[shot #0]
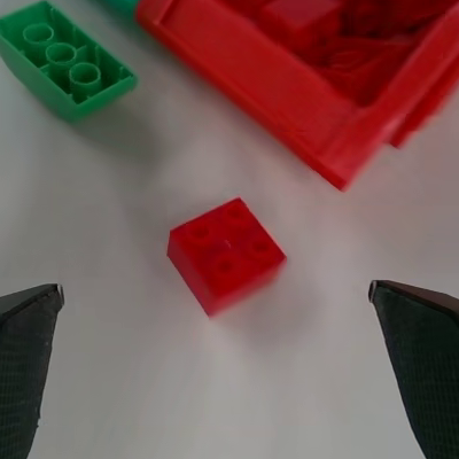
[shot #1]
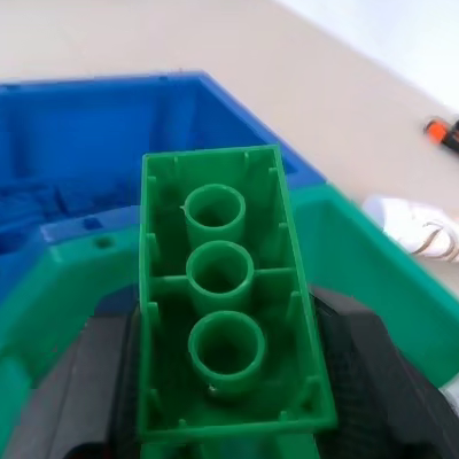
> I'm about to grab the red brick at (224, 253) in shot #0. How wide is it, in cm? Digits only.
3.6
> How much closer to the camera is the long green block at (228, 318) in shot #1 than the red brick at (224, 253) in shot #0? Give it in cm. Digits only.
8.8
